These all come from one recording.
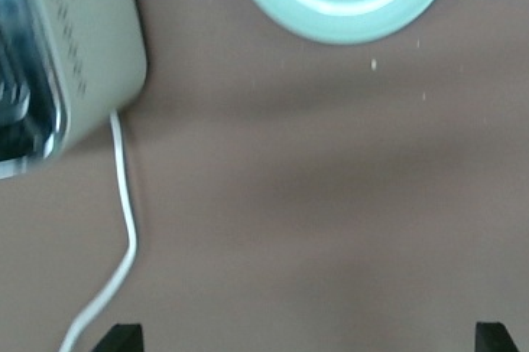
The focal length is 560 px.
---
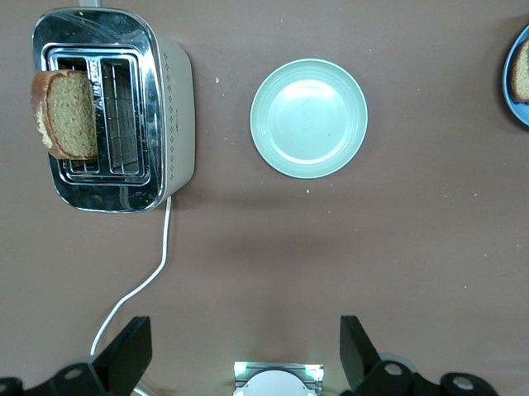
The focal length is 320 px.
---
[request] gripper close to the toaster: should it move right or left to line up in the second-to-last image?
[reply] left
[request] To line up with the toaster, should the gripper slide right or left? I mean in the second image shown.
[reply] left
